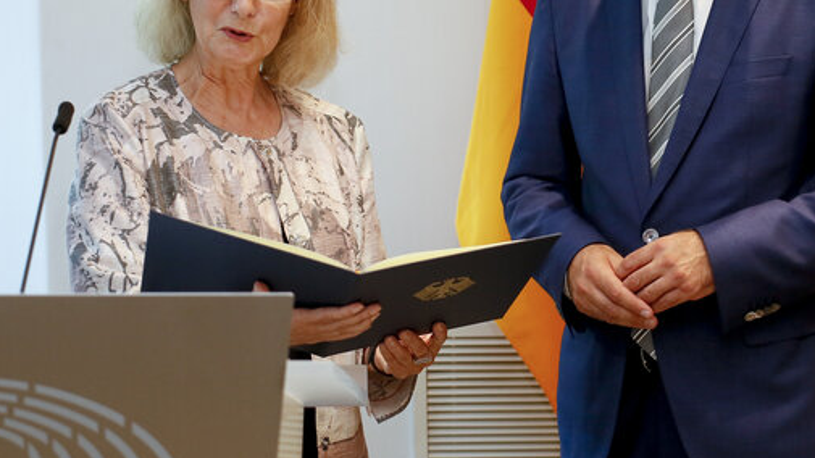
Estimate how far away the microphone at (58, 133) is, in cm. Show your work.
Edges: (69, 100), (18, 289)
Actual span across the view ≈ 28.2 cm
Apparent span = √((69 − 18)² + (289 − 100)²) = 196 px
Focal length ≈ 1140 px
Distance from the camera = focal length × actual span / apparent span = 1140 × 28.2 / 196 = 164.0 cm
